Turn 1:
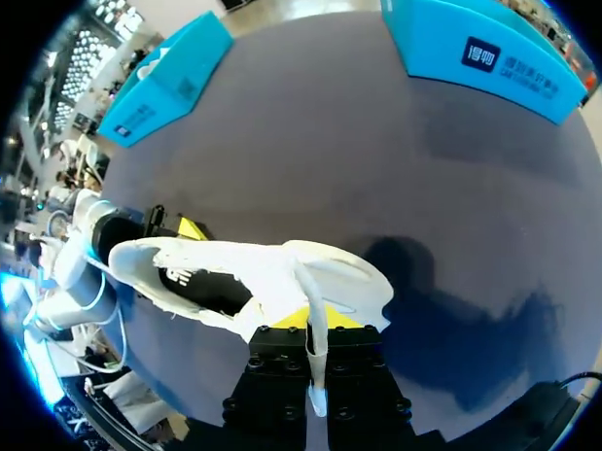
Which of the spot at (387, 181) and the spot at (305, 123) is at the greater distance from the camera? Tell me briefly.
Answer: The spot at (305, 123), by depth.
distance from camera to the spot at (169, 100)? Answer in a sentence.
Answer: Its depth is about 11.5 inches.
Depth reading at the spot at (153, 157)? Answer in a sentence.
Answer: It's 14.1 inches away.
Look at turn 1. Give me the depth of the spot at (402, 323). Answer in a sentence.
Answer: The spot at (402, 323) sits about 6.6 inches away.
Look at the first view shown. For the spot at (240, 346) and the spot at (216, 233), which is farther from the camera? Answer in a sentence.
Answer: The spot at (216, 233) is the more distant one.
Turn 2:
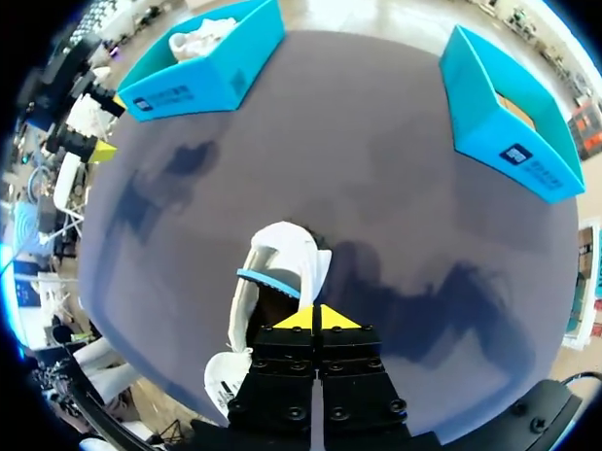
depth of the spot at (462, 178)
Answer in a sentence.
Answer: I'd estimate 10.3 inches.
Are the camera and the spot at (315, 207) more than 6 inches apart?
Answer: Yes.
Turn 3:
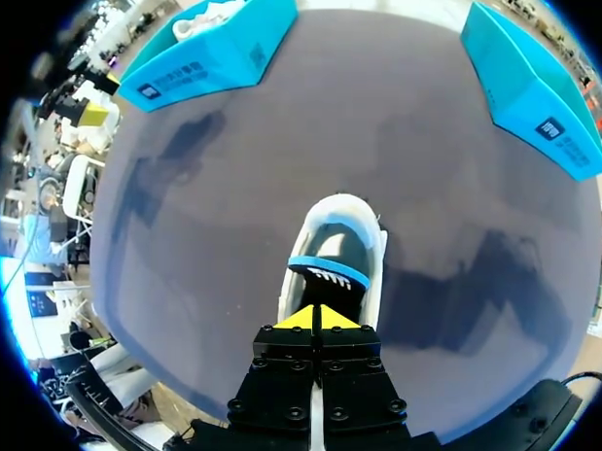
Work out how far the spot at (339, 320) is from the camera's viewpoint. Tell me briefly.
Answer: 3.7 inches or so.
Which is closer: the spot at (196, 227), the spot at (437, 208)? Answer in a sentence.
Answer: The spot at (437, 208) is nearer the lens.
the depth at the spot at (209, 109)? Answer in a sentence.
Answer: The depth is 12.1 inches.
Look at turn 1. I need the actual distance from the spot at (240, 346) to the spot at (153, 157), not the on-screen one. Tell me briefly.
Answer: Somewhere around 16.7 inches.
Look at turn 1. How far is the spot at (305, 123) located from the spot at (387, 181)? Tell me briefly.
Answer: About 5.0 inches, straight-line.
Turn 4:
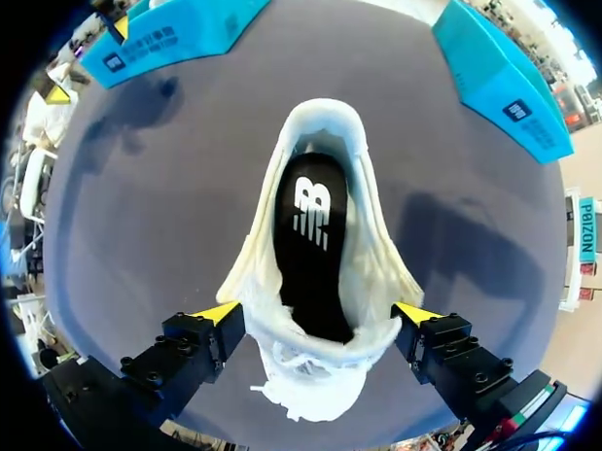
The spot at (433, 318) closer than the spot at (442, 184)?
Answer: Yes.
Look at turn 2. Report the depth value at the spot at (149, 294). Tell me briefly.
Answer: Looks like 12.2 inches.
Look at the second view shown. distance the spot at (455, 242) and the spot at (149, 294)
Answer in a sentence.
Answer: I get 22.0 inches.
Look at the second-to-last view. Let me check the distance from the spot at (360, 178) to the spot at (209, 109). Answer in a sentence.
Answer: I'd say 11.7 inches.
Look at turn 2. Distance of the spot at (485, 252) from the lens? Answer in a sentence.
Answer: The camera is 9.3 inches from the spot at (485, 252).
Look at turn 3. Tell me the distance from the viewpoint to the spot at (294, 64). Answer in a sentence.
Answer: That's 11.0 inches.
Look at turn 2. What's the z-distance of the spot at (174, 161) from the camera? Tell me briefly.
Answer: Close to 13.4 inches.
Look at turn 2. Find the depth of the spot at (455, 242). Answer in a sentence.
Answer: I'd say 9.8 inches.
